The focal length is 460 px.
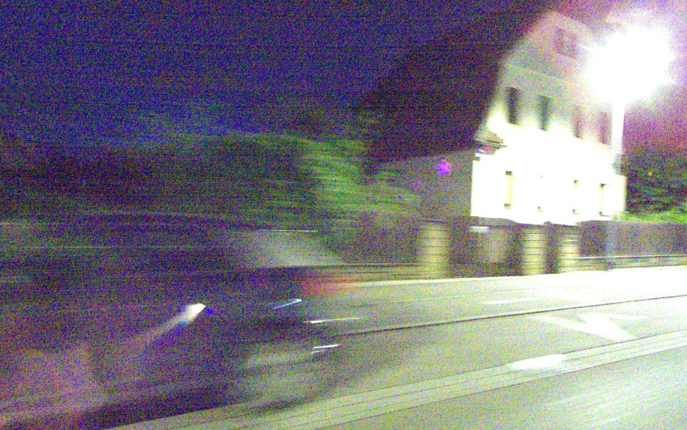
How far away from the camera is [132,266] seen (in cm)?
320

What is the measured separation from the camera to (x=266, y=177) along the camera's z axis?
8.83 m

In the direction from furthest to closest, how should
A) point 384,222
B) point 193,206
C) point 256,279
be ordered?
1. point 384,222
2. point 193,206
3. point 256,279

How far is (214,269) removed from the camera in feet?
11.3

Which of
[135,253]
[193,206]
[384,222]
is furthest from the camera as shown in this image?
[384,222]

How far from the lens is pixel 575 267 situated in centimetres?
1404

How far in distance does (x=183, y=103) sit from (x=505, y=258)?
355 inches

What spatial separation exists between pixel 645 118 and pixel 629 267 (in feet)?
46.2

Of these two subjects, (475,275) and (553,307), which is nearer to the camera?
(553,307)

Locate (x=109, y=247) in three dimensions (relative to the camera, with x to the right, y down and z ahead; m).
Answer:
(-2.12, 0.28, 4.18)

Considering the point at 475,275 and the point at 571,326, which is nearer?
the point at 571,326

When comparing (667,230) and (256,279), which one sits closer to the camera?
(256,279)

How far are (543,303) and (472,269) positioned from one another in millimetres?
3571

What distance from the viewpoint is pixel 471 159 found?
1662 centimetres

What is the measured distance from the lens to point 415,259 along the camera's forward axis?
10.9m

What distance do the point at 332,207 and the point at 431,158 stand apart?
32.3 ft

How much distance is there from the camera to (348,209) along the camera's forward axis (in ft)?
32.6

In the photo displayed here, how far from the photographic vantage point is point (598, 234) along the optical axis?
1487 centimetres

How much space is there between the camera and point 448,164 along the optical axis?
57.8 ft

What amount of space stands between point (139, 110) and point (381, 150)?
1414 cm

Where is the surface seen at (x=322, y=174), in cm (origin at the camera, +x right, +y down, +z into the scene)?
(-43, -78, 928)

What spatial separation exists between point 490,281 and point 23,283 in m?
9.66

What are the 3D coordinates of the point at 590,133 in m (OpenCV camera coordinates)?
(10.65, -3.35, 20.04)
